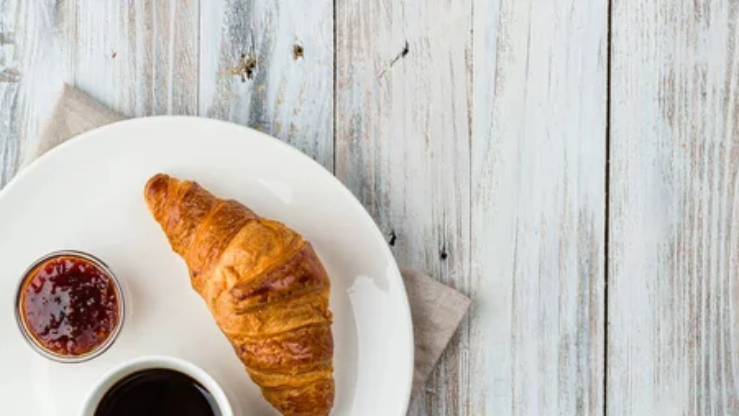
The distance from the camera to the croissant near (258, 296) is 73.2 centimetres.
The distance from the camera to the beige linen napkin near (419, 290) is 79.8 centimetres.
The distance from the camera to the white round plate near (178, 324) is 77.0 centimetres.
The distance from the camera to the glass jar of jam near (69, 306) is 75.1 centimetres.
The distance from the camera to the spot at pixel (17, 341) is 76.1 centimetres.
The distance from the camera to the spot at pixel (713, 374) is 82.7 centimetres.
